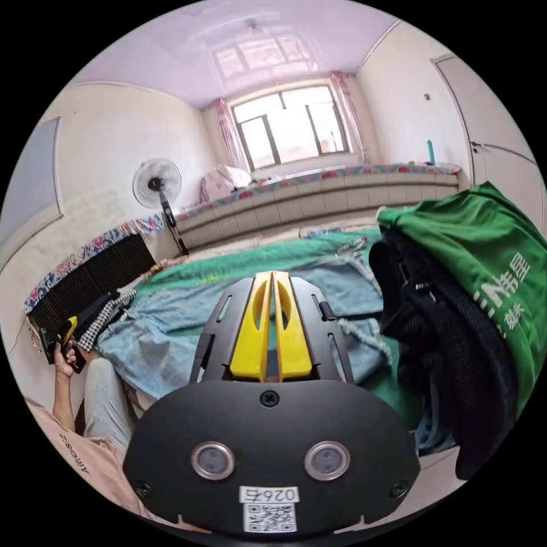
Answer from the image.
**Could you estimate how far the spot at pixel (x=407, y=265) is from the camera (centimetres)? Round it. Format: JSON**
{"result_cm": 20}

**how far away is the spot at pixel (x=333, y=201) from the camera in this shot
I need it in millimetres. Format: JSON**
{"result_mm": 1357}

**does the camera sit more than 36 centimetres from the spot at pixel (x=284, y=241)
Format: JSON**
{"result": true}

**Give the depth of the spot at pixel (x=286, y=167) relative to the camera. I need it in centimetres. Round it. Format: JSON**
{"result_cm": 295}

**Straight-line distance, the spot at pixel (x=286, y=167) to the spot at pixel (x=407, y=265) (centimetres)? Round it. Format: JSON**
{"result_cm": 358}

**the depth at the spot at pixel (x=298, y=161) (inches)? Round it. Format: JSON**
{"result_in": 112}

